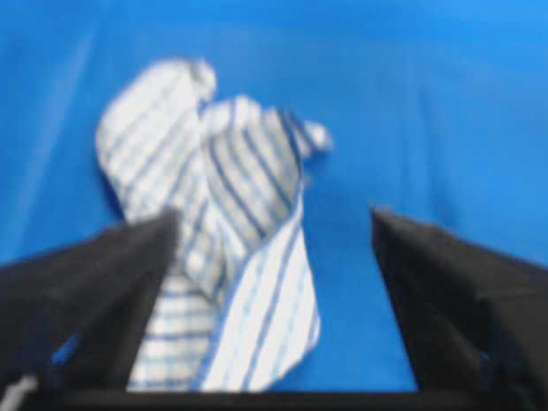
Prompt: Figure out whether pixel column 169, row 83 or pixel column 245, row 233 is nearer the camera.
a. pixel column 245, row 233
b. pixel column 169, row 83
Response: a.

